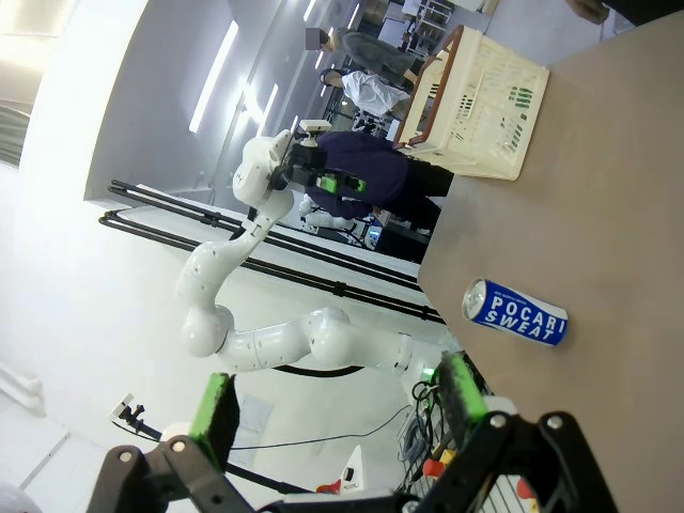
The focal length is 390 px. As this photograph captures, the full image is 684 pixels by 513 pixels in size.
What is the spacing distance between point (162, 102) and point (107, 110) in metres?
0.607

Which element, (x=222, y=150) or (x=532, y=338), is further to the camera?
(x=222, y=150)

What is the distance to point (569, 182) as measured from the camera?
499mm

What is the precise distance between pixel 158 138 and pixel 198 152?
0.814 metres

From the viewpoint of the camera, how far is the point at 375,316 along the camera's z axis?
1727 mm

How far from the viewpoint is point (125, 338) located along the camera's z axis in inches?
75.80

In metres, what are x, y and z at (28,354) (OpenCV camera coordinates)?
(-2.140, 0.617, 1.948)

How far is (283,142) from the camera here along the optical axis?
82.3cm

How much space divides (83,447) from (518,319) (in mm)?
2844

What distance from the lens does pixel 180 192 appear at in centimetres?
303.0

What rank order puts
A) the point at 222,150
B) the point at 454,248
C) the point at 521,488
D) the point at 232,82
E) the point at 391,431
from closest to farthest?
the point at 521,488, the point at 454,248, the point at 391,431, the point at 232,82, the point at 222,150

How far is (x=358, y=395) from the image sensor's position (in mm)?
2112

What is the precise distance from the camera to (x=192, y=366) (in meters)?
1.980

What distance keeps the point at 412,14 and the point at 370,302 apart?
5830 millimetres

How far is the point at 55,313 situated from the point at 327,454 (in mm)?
1918

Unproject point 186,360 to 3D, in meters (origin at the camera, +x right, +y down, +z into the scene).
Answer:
(-0.862, 0.537, 1.970)

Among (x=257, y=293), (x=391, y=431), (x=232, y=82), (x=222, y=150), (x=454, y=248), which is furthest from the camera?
(x=222, y=150)

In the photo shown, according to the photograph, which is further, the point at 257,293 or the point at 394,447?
the point at 394,447

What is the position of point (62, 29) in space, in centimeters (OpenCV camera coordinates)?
(-162.5, -136.2, 149.6)

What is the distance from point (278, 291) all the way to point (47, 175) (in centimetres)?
152.3

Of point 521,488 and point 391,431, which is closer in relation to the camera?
point 521,488

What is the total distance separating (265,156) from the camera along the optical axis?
2.803 feet

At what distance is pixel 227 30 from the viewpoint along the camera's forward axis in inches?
104.25
